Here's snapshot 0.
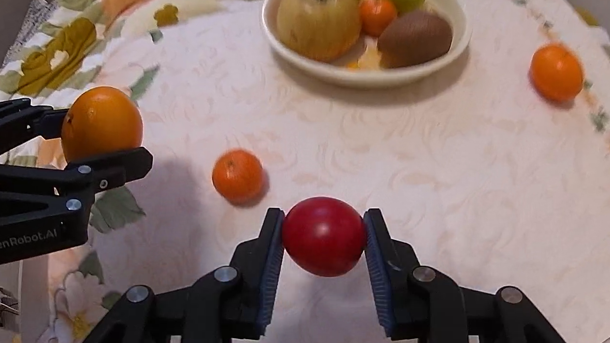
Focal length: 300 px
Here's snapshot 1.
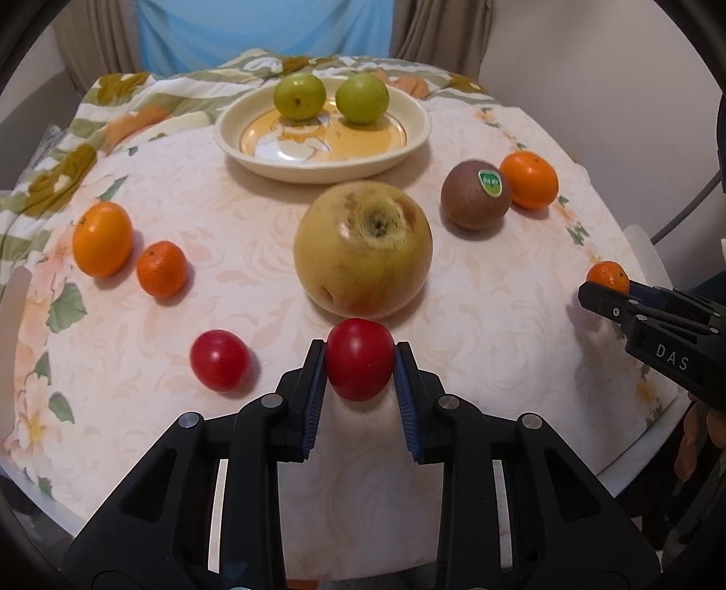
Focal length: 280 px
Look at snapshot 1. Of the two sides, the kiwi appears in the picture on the right.
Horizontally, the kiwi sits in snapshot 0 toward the right.
